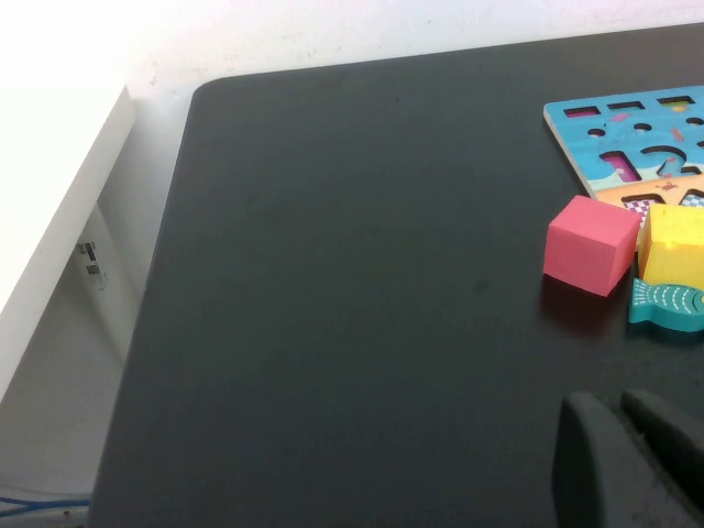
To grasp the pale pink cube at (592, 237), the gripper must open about 0.047 metres.
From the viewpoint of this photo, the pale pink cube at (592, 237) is 0.344 metres away.
